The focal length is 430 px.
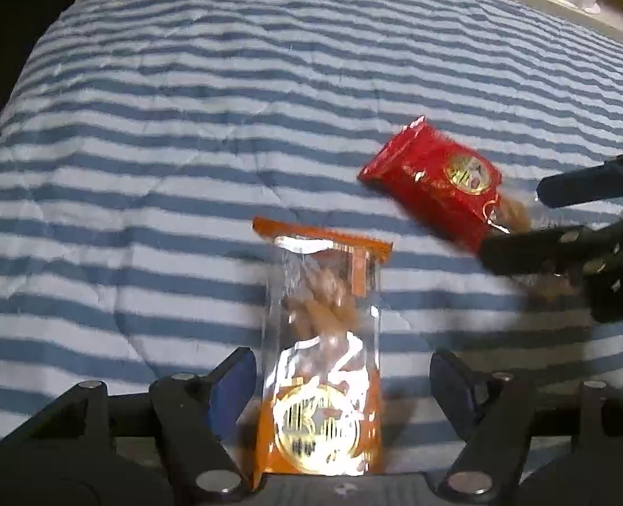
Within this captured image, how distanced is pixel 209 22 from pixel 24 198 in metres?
0.186

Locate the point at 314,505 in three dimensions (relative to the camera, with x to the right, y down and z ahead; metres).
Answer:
(0.000, 0.037, 0.056)

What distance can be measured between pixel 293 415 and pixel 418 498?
74 millimetres

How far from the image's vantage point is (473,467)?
0.062 metres

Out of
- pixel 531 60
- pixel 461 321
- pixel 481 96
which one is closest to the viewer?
pixel 461 321

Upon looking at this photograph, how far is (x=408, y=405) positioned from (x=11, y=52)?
2.187ft

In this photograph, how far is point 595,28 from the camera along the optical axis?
0.437 metres

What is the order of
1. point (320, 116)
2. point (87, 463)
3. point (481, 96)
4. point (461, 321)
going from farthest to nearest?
1. point (481, 96)
2. point (320, 116)
3. point (461, 321)
4. point (87, 463)

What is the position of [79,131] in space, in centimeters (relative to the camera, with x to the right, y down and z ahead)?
(-13.1, -6.7, 20.8)

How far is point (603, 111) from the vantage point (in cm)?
32.3

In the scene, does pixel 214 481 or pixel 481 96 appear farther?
pixel 481 96

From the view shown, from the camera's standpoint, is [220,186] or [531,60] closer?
[220,186]

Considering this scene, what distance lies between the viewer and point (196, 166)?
8.36 inches

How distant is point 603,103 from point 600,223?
168 mm

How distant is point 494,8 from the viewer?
37.7cm

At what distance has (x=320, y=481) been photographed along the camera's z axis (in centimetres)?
6.1

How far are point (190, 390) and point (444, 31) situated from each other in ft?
1.168

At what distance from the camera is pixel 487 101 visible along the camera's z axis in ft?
0.943

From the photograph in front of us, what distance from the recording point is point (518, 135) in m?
0.277

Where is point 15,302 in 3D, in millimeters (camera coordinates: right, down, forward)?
(-132, 21, 155)

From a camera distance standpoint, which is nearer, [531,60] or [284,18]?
[284,18]

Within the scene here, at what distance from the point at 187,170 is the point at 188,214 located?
0.027 metres

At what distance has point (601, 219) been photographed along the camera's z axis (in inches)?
10.08
